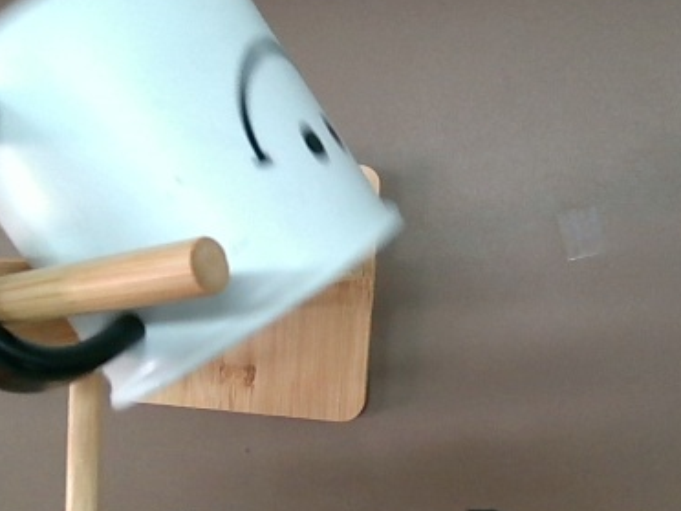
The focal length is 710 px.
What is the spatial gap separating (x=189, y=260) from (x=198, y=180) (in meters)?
0.037

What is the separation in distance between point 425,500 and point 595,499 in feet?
0.347

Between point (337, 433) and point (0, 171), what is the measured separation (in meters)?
0.333

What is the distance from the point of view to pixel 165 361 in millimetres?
151

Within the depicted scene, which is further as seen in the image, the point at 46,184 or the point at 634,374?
the point at 634,374

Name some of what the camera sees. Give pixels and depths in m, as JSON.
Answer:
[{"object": "cup", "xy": [152, 123], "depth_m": 0.150}]

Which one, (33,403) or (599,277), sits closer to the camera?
(599,277)

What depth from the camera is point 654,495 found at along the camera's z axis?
0.423 metres

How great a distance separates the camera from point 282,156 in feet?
0.516

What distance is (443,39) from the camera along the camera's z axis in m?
0.447

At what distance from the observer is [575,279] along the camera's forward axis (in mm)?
432

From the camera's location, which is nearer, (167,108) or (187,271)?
(187,271)

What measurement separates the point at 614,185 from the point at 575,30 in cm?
9.9

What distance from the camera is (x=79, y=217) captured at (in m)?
0.151

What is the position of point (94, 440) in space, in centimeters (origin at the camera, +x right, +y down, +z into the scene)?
(-7.8, 5.9, 22.9)

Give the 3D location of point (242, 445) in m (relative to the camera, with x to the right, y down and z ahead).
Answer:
(-0.063, 0.124, 0.461)

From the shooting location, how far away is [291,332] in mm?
449

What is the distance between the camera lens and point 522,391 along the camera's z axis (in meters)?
0.436
